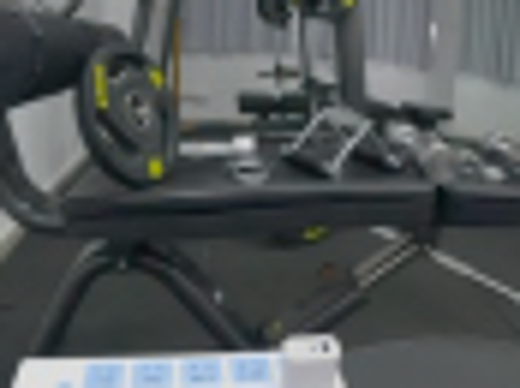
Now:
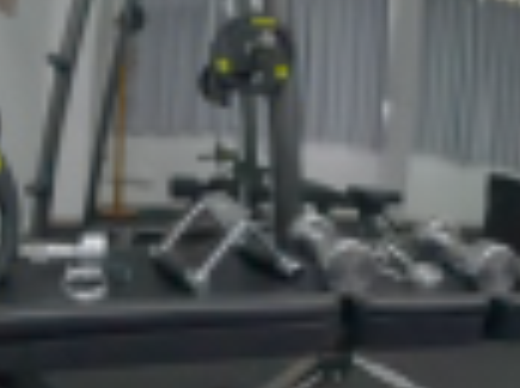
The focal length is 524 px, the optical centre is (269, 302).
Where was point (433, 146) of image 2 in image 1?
[477, 67]
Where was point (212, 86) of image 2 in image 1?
[270, 10]
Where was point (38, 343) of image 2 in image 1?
[218, 215]
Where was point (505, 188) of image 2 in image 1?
out of view
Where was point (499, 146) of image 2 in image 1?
out of view
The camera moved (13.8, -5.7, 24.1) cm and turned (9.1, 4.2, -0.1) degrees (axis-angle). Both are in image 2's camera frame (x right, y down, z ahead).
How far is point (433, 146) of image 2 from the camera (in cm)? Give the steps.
In image 1: (477, 67)
Lens distortion: too large to triangulate
Estimated depth ≈ 456.7 cm
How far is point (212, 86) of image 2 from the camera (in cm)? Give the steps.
In image 1: (270, 10)
Lens distortion: too large to triangulate
Estimated depth ≈ 313.1 cm
